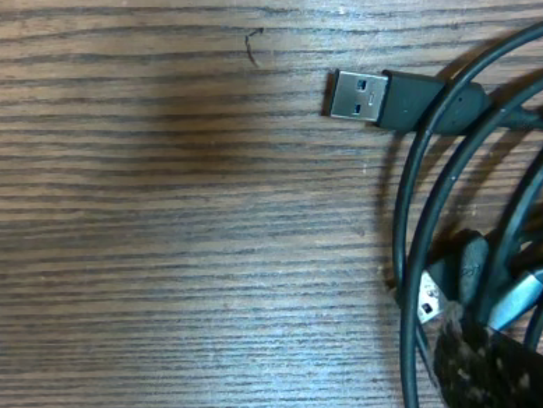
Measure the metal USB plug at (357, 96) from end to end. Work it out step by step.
Real size ≈ 1.2 cm
Edges: (334, 94), (381, 99)
Apparent size = √((381 − 334)² + (99 − 94)²) = 47 px
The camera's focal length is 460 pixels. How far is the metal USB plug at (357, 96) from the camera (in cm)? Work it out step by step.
Distance from the camera = focal length × real size ÷ apparent size = 460 × 1.2 ÷ 47 = 11.7 cm
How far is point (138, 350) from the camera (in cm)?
14.1
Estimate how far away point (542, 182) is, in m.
0.123
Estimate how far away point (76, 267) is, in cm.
13.6
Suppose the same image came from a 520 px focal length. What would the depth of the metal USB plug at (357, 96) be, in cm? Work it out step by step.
Distance from the camera = focal length × real size ÷ apparent size = 520 × 1.2 ÷ 47 = 13.3 cm
